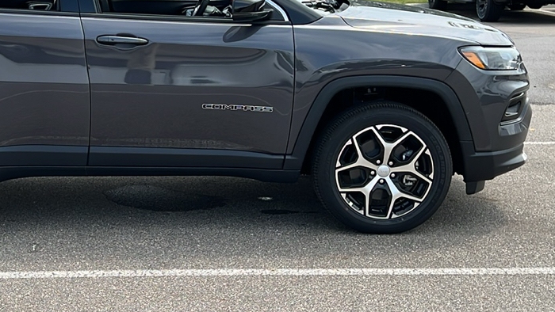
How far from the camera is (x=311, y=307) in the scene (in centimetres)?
464

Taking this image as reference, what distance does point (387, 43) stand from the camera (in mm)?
5589

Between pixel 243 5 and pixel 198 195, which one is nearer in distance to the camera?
pixel 243 5

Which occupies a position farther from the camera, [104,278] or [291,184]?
[291,184]

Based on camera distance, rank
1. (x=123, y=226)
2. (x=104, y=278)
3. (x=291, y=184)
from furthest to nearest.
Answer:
(x=291, y=184) > (x=123, y=226) > (x=104, y=278)

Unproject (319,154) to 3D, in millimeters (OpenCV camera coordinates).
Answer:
(222, -13, 5662)

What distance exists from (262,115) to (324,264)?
87 cm

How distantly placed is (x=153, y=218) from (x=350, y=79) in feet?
4.77

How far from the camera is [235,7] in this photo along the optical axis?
5.40 m

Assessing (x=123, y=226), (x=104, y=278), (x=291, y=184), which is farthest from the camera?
(x=291, y=184)

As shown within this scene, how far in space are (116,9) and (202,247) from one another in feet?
5.23

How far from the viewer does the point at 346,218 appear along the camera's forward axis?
5719 millimetres

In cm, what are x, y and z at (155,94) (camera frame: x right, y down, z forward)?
(-65, -33, 545)

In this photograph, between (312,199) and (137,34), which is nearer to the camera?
(137,34)

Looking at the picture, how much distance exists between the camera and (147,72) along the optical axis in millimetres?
5435

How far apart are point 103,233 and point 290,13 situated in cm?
160

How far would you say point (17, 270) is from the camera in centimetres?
503

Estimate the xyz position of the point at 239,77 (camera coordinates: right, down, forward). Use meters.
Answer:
(-0.20, -0.42, 5.48)

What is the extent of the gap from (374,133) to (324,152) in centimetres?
29

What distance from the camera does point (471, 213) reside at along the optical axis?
6.34 m

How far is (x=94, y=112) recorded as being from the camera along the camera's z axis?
5.45 m

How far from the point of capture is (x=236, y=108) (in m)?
5.51

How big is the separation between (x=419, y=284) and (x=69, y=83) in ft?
6.78
